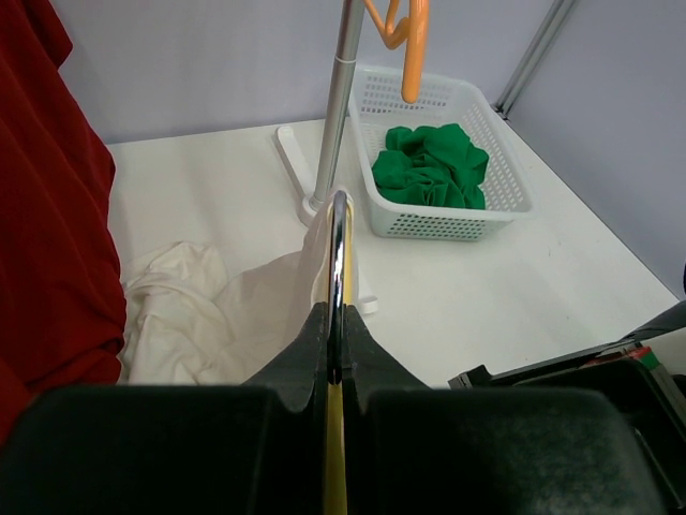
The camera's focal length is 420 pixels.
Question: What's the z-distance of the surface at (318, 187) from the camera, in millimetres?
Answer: Depth: 584 mm.

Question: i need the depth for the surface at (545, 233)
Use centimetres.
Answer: Looks like 73.2 cm.

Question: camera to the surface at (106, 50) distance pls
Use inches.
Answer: I'd say 21.1 in.

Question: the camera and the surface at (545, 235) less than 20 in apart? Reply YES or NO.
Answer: NO.

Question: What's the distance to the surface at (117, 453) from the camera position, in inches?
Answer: It's 1.2 in away.

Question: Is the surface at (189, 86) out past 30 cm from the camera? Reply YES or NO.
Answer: YES.

